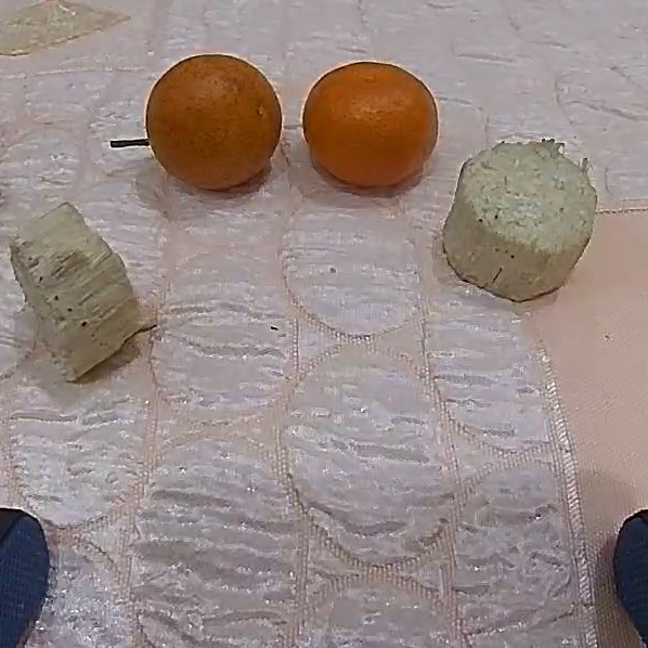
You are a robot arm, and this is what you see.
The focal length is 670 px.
[request] How much is the distance from the orange at x=368, y=118 to the pale round chunk at x=519, y=227? A rough figure will do.
[reply] About 44 mm.
[request] Confirm or deny: the orange at x=368, y=118 is wider than 80 mm.
[reply] Nope
[request] How far from the camera would you say the orange at x=368, y=118 is? A rough figure will do.
[reply] 148 mm, roughly.
